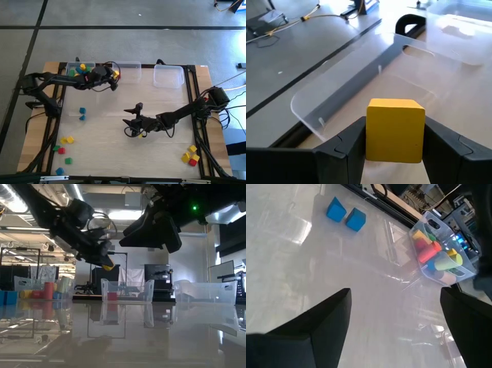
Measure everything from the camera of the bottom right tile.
[request] What is the lateral distance, with direction, from the gripper tips to the filled bin @ <441, 253>? I need it in mm. Tell me briefly.
[reply] For the filled bin @ <441, 253>: 139 mm to the right.
[request] What's the forward offset of the filled bin @ <441, 253> from the fingertips along the tool axis? I need it in mm. Tell me briefly.
[reply] Approximately 325 mm.
